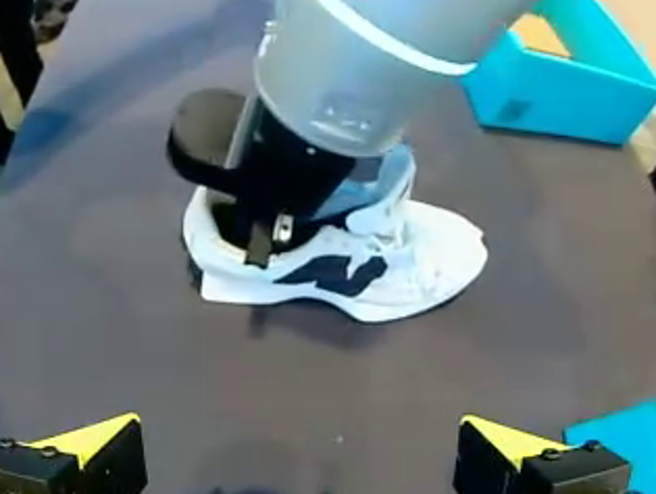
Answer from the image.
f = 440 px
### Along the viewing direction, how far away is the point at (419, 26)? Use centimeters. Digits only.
15.6

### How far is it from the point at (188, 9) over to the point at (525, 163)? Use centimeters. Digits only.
58.2

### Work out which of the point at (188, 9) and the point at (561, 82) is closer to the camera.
point at (561, 82)

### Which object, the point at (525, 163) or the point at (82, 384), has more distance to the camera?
point at (525, 163)

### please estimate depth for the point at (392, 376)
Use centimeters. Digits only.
40.2

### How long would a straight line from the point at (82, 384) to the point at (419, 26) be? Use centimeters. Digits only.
39.8

